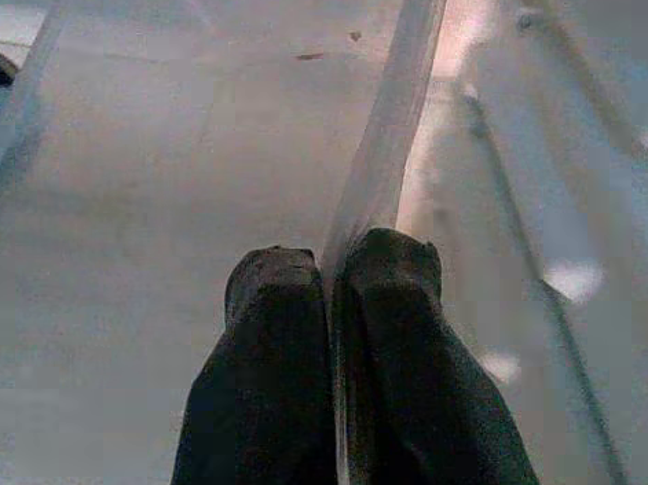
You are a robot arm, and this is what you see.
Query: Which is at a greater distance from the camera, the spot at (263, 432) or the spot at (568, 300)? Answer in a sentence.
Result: The spot at (568, 300) is further.
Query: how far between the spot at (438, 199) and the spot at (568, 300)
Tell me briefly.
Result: Estimated: 12.3 cm.
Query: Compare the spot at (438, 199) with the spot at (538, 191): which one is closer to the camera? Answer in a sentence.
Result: I'd say the spot at (538, 191).
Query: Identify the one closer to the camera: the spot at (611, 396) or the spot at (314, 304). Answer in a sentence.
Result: I'd say the spot at (314, 304).
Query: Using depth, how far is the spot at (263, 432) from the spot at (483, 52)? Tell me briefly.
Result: 28.0 cm
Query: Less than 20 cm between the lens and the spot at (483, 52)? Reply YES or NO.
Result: NO
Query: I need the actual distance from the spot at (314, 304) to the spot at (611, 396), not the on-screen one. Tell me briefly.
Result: Roughly 15.2 cm in a straight line.
